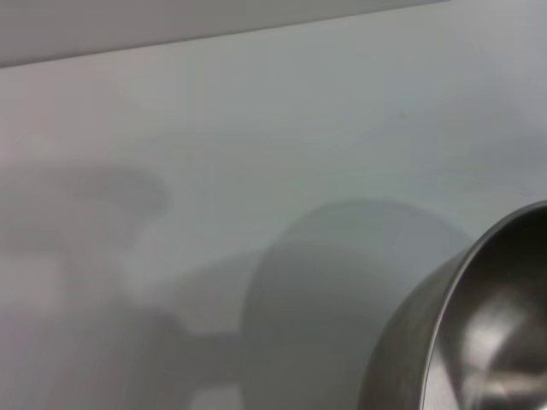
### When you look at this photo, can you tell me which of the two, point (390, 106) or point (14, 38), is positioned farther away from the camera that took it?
Point (390, 106) is more distant.

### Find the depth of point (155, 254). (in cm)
Maybe 32.5 cm.

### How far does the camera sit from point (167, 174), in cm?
The depth is 35.0 cm.

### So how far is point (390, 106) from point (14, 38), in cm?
Approximately 27.9 cm.

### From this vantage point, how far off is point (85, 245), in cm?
About 31.8 cm.

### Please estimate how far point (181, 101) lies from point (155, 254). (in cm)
It comes to 11.9 cm.

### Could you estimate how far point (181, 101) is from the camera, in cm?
Looks like 37.7 cm.

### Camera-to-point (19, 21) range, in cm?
33.9 cm from the camera.

